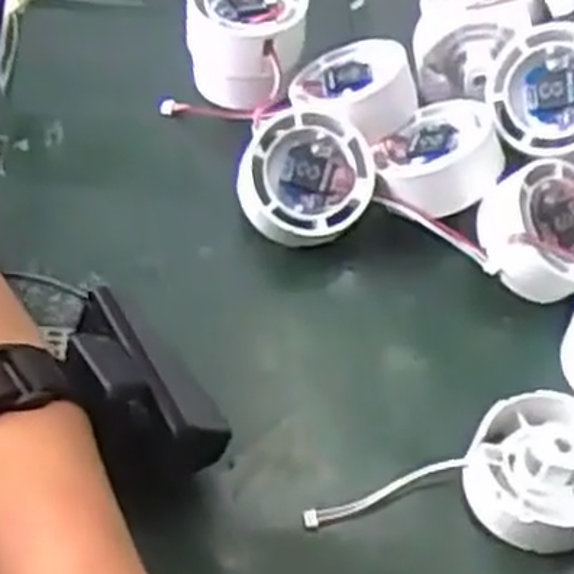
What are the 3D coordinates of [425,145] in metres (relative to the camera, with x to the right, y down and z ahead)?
(0.059, -0.060, 0.456)

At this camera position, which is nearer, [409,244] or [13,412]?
[13,412]

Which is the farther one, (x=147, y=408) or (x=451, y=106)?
(x=451, y=106)

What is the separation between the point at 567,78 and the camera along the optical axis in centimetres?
44.3

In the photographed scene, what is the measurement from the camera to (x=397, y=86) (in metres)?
0.464

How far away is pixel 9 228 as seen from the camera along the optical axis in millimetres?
456

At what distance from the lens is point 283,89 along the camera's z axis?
0.485 m

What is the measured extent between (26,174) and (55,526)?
22.4 centimetres

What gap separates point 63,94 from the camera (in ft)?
1.610

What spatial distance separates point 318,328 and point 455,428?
73mm

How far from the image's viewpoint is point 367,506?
0.382 metres

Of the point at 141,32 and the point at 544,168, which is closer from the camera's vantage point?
the point at 544,168

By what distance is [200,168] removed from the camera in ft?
1.563

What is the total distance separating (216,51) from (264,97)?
0.032m

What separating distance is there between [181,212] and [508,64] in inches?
5.95

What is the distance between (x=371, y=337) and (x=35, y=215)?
158mm

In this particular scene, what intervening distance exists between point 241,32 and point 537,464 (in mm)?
227

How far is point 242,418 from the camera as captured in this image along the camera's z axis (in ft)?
1.290

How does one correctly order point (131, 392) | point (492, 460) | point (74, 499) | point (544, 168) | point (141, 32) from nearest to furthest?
point (74, 499), point (131, 392), point (492, 460), point (544, 168), point (141, 32)

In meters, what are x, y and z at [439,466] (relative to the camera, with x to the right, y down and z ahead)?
(0.056, 0.066, 0.384)

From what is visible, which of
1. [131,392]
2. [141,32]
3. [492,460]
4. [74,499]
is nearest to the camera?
[74,499]

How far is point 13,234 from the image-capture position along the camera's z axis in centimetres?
45.5

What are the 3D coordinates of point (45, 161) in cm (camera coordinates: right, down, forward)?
(-11.0, -5.6, 47.5)
